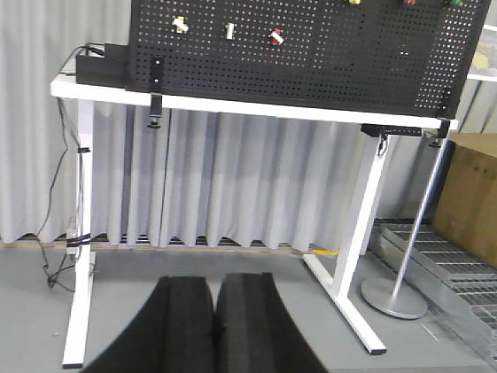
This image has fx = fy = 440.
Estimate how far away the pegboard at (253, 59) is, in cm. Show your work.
True size ≈ 98.1 cm
Edges: (130, 59), (470, 59)
Size in the image = 470 - 130 = 340 px
Depth = focal length * true size / size in the image = 440 * 98.1 / 340 = 127.0 cm
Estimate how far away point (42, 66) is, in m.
1.714
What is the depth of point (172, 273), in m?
1.909
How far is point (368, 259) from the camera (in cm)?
227.8
